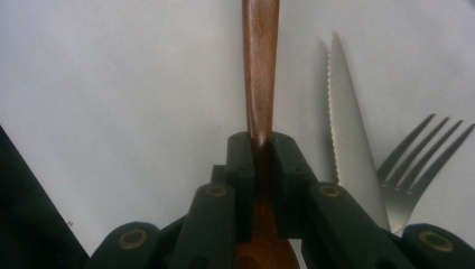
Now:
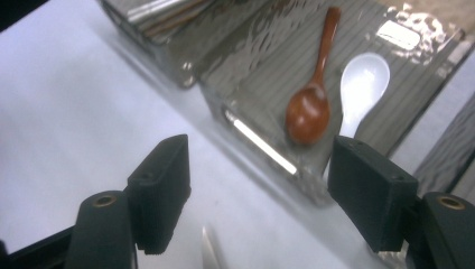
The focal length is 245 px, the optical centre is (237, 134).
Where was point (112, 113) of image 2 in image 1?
out of view
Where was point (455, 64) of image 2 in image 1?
out of view
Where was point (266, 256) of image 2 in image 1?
[432, 94]
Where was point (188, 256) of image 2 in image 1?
[292, 80]
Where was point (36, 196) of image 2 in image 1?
out of view
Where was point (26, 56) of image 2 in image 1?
out of view
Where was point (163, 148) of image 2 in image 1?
on the gripper
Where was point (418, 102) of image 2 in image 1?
out of view
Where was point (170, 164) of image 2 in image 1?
on the gripper
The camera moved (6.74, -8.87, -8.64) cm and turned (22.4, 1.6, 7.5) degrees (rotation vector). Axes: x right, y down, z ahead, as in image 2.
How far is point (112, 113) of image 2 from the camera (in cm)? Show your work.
Same point in image 1: out of view, so can't triangulate
Depth by eye ≈ 27.9 cm
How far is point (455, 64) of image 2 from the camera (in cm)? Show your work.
Same point in image 1: out of view, so can't triangulate
Depth by eye ≈ 25.3 cm
